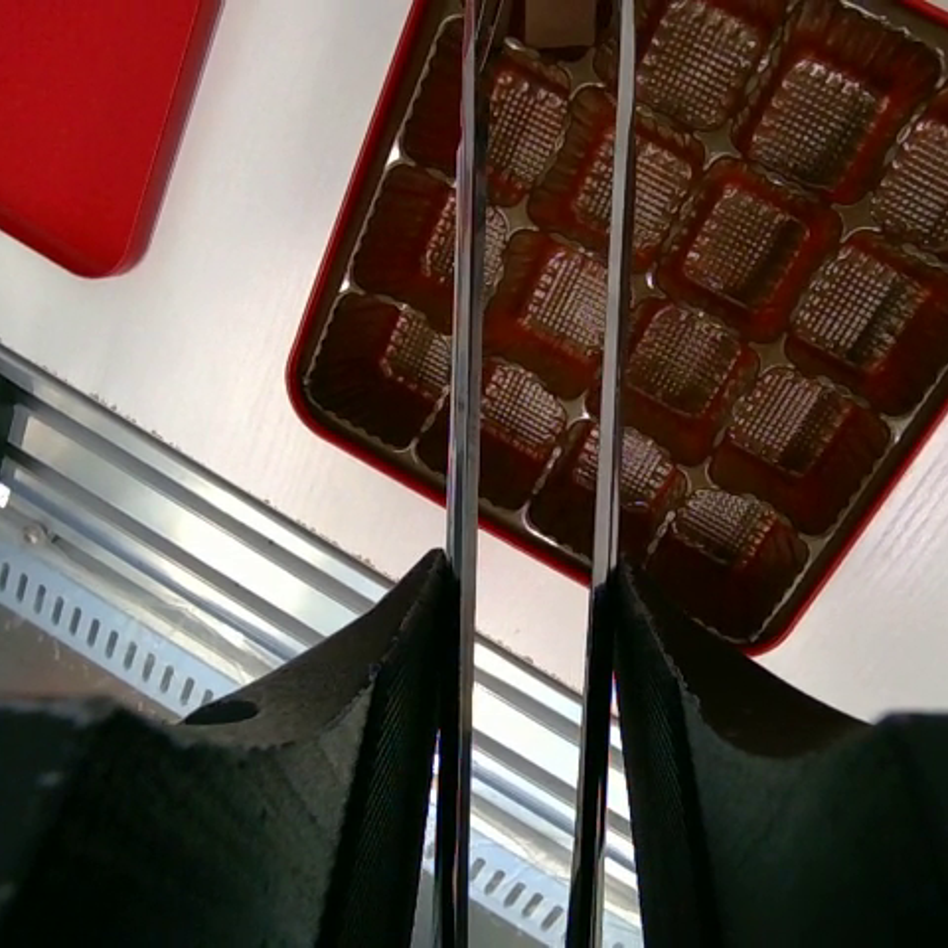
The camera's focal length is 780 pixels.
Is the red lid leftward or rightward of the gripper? Left
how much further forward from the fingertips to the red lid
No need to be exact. 23 centimetres
